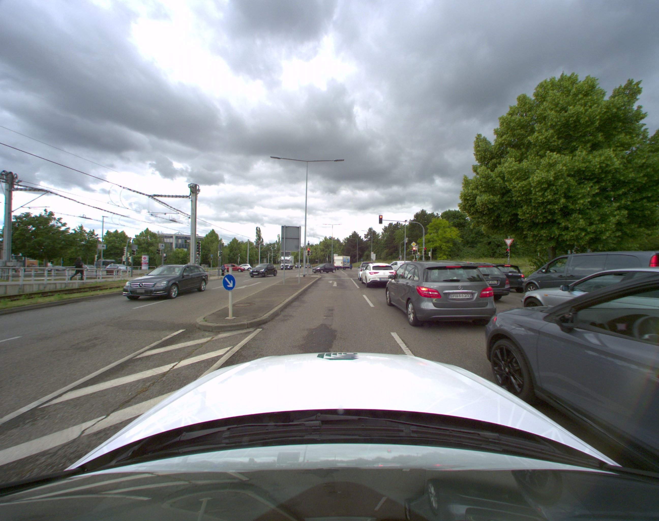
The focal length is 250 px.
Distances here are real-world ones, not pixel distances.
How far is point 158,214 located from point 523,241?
29.3m

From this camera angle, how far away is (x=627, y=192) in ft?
40.3

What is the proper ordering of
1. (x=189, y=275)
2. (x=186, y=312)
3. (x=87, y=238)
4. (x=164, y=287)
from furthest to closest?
(x=87, y=238), (x=189, y=275), (x=164, y=287), (x=186, y=312)

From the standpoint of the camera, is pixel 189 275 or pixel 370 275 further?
pixel 370 275

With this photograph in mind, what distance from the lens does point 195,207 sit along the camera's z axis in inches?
824

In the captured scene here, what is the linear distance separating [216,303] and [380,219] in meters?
21.1

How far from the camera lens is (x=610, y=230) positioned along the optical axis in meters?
11.6

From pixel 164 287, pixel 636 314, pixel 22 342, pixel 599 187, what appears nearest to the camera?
pixel 636 314

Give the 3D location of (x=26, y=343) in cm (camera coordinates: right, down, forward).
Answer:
(-594, 160, 475)

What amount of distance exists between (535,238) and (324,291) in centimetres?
1282

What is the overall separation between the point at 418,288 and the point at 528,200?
12.5 m

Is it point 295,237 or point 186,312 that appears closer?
point 186,312

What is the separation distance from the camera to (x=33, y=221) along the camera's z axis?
26195mm

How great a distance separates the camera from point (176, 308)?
8.37 m

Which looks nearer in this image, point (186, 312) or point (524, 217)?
point (186, 312)

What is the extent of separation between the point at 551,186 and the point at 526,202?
153cm

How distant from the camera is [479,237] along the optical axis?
64.0m

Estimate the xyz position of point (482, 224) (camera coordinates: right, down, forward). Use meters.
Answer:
(9.91, -2.29, 16.42)

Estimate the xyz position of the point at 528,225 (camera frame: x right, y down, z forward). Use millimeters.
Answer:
(12651, -2133, 16058)

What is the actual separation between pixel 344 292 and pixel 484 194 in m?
10.1

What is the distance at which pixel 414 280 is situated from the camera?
552 centimetres

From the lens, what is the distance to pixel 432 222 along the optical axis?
66281 millimetres

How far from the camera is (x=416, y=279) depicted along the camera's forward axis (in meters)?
5.66
